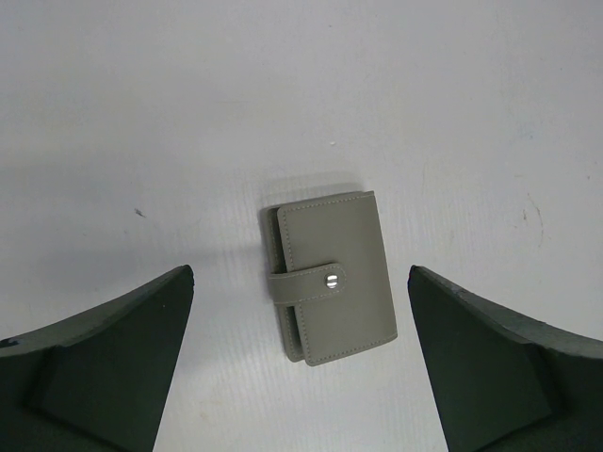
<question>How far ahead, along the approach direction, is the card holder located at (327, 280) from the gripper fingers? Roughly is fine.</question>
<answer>Around 43 mm</answer>
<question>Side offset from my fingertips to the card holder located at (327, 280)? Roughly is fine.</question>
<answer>20 mm to the right</answer>
